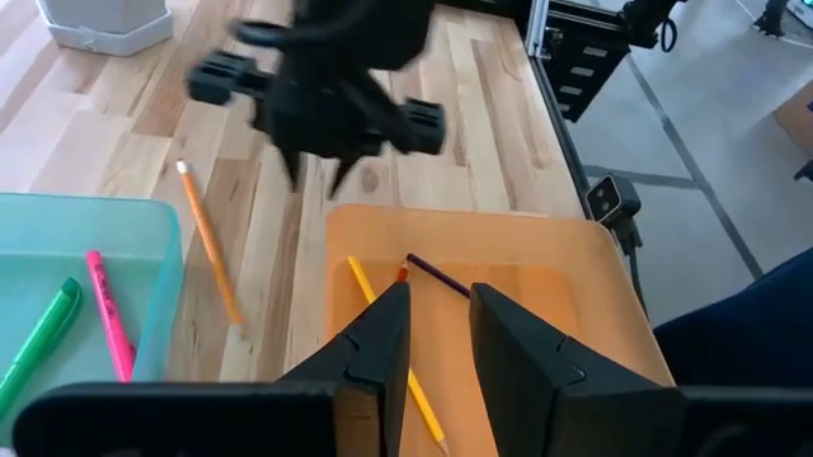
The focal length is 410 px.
pointing line of jaws within 2 in of the dark pencil seen at [413, 258]
Answer:
No.
Tell me the along-axis distance from the gripper's tips to the orange pencil seen at [212, 253].
Answer:
Roughly 8.5 in.
right shift needed to reach the orange pencil seen at [212, 253]?
Answer:
No.
Using the camera on my hand, how far up or down is the green pen seen at [55, 323] from where I point?
Answer:
Down: 3.9 in.
Which is nearer the gripper: the orange tray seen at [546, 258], or the magenta pink pen seen at [120, 347]?
Answer:
The magenta pink pen.
